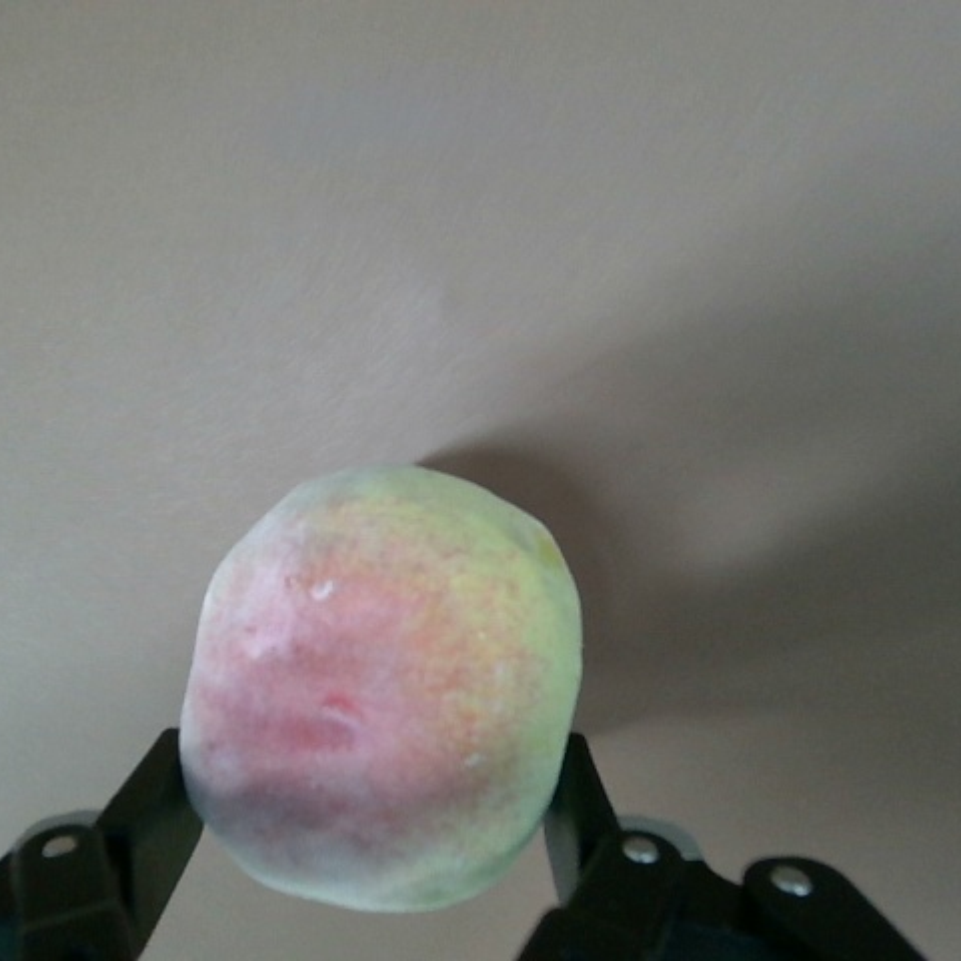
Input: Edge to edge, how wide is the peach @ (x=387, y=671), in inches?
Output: Approximately 2.6 inches.
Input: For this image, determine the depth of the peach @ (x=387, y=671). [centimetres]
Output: Approximately 12.0 centimetres.
